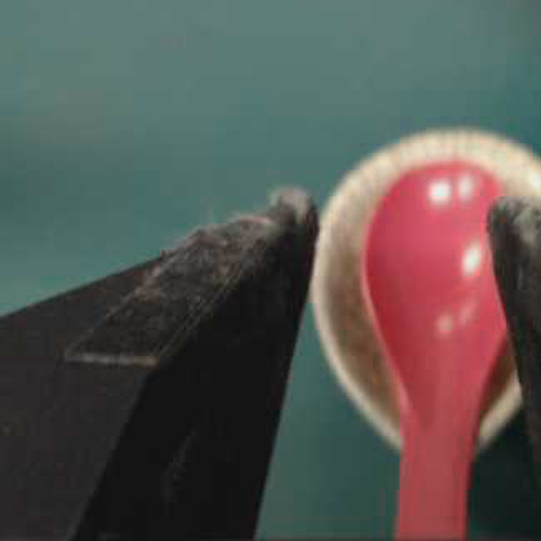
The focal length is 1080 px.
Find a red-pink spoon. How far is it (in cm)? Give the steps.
Position in the image: (431, 295)
Endpoints: (384, 353), (499, 349)
Span in pixels = √((499 − 384)² + (353 − 349)²) = 115 px
Actual span ≈ 2.5 cm
Distance from the camera = focal length × actual span / span in pixels = 1080 × 2.5 / 115 = 23.5 cm
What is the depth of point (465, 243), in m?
0.253
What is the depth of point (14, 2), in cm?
39.3
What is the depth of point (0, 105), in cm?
35.3
